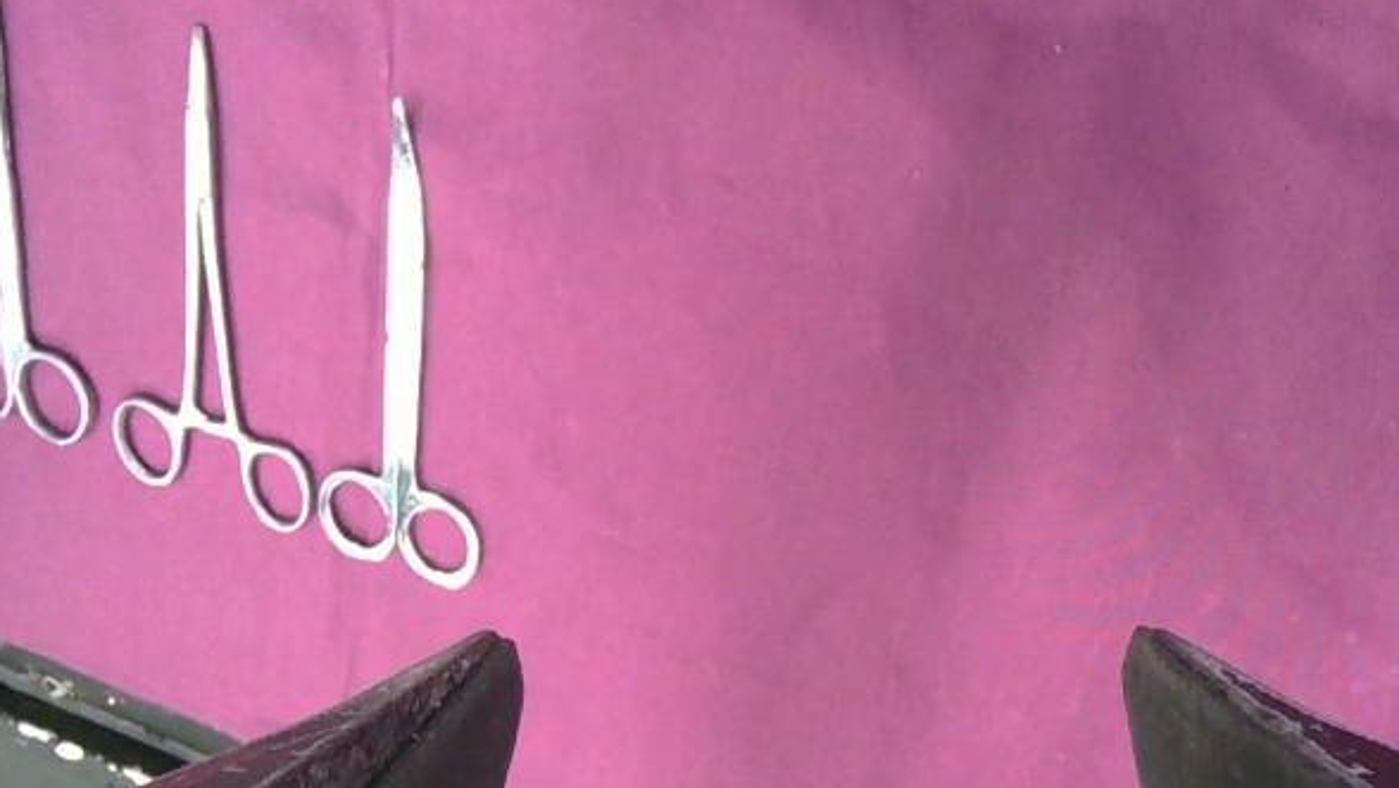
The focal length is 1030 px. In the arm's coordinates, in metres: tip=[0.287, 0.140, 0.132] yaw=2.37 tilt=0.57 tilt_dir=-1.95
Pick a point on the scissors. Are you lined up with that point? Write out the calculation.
Scissors: pixel (10, 346)
Where the gripper would land: (940, 437)
Error right in the image ≈ -0.292 m
Error up in the image ≈ 0.009 m
Image right, in the arm's axes = (cos(yaw), sin(yaw)) = (cos(2.37), sin(2.37)) = (-0.717, 0.697)
Image up, in the arm's axes = (-sin(yaw), cos(yaw)) = (-0.697, -0.717)
Move = error right * image right + error up * image up = -0.292 * (-0.717, 0.697) + 0.009 * (-0.697, -0.717) = (0.203, -0.210) m
New position = tip + move = (0.287, 0.140) + (0.203, -0.210) = (0.490, -0.070) m
Distance to move = sqrt(0.203^2 + (-0.210)^2) = 0.292 m
Lined up (within 0.02 m)? 0.292 >= 0.02, so no
